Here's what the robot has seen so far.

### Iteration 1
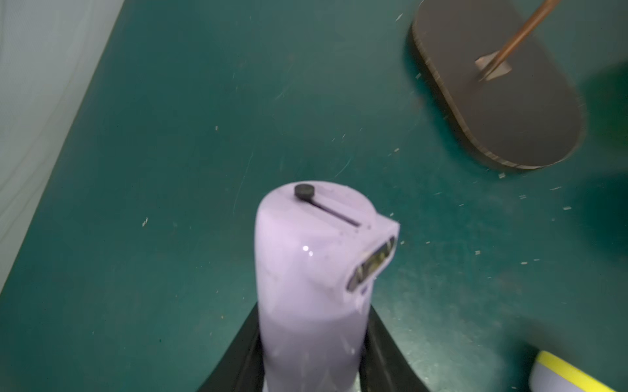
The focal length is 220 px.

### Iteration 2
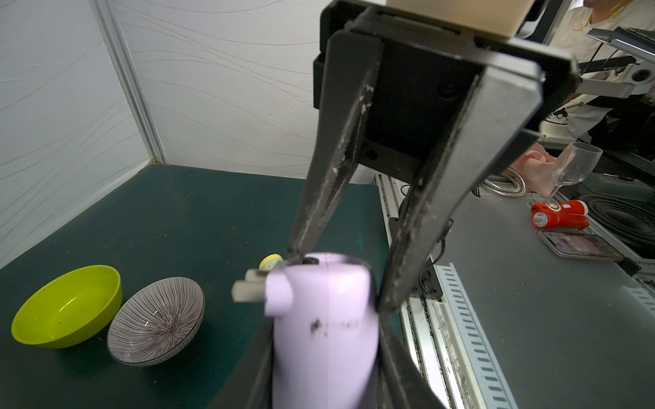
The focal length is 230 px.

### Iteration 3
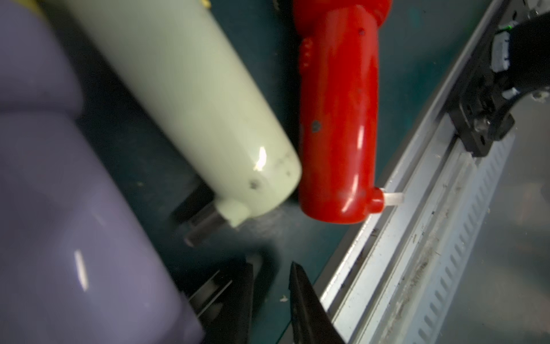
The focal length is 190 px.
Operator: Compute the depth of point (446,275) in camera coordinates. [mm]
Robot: 168 mm
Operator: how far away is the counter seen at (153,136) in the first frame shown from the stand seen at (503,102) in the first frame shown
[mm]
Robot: 379 mm
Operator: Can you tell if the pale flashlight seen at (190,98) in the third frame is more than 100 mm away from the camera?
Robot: No
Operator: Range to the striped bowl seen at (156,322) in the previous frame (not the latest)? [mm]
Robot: 338 mm
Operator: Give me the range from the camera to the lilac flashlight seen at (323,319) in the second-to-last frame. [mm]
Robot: 69 mm
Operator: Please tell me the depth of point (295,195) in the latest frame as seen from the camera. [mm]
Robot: 111 mm
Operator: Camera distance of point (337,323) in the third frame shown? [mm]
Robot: 123 mm
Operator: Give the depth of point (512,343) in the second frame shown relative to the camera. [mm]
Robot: 361 mm
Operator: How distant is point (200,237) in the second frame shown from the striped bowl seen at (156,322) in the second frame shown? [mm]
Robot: 185 mm
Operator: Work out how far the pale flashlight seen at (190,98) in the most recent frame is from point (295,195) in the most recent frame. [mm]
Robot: 74 mm
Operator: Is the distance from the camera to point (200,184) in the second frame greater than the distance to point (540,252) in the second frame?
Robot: Yes
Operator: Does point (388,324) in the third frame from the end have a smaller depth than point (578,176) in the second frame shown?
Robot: Yes
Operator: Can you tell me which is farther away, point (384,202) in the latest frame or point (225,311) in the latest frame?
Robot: Point (384,202) in the latest frame
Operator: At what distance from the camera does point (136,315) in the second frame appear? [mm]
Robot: 324 mm
